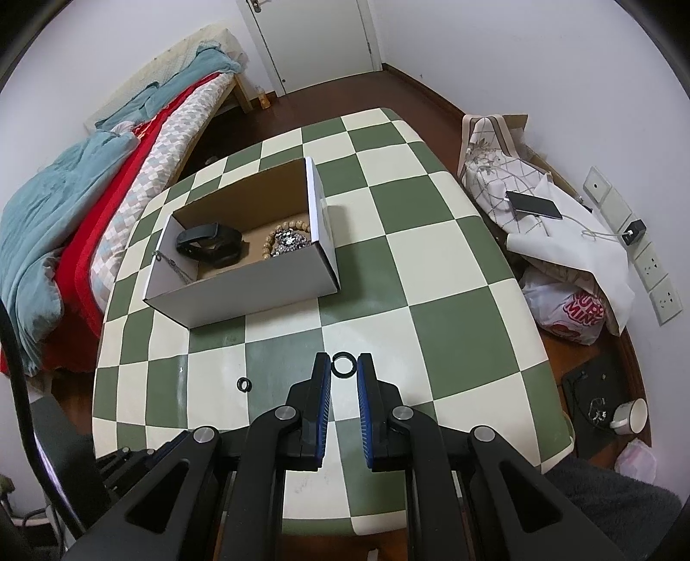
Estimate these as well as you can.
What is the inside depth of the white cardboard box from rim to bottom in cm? 7.1 cm
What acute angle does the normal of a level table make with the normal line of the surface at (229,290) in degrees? 88°
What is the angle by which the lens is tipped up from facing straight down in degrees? 33°
